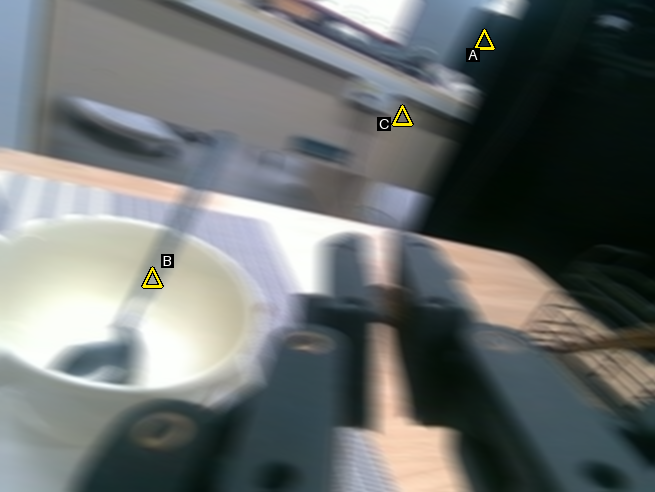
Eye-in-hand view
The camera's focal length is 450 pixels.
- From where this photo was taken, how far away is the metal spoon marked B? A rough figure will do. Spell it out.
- two hundred thirty-eight millimetres
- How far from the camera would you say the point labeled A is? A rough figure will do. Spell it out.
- two thousand two hundred one millimetres
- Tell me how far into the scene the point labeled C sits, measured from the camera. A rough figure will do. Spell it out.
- one thousand seven hundred twenty-one millimetres
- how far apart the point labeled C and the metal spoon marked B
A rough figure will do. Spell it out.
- one thousand six hundred eighteen millimetres
